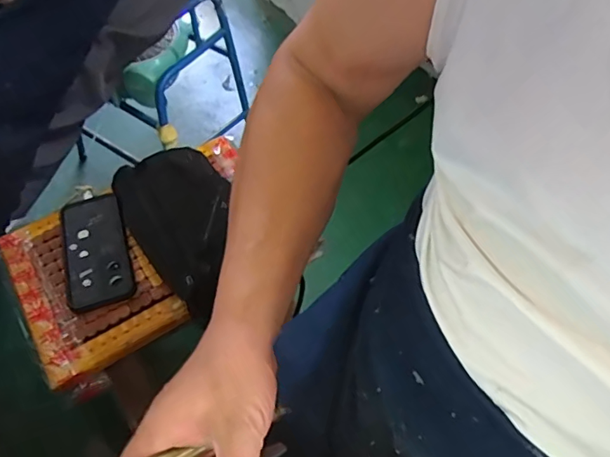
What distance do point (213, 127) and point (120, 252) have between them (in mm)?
1081

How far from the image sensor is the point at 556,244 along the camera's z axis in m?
0.255

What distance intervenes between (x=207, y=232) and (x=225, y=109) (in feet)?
3.938

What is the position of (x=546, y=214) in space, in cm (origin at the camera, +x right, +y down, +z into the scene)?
(11.5, -0.7, 25.6)

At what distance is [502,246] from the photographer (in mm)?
275

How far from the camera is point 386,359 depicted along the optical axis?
1.190 feet

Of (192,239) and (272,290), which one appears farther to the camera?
(192,239)

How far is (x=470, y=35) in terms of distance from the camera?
0.256m

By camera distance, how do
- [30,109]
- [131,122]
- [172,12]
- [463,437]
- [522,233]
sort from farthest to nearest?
[131,122] → [172,12] → [30,109] → [463,437] → [522,233]

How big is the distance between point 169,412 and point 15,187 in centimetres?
84.2

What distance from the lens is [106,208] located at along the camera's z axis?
66.0 cm

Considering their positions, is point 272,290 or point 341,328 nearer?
point 272,290

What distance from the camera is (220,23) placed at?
1145 millimetres

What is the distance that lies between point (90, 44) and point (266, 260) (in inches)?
28.07

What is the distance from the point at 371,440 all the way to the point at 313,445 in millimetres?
46

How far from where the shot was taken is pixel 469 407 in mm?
289

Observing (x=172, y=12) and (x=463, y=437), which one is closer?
(x=463, y=437)

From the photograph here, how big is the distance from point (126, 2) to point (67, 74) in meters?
0.162

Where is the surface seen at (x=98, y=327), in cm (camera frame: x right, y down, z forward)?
(-23.8, 11.4, 55.8)

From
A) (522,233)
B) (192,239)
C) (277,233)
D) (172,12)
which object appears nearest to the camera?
(522,233)

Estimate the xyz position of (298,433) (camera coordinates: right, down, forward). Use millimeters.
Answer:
(-6, 156, 382)

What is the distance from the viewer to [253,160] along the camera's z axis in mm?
360

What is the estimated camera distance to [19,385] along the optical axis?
3.540 feet
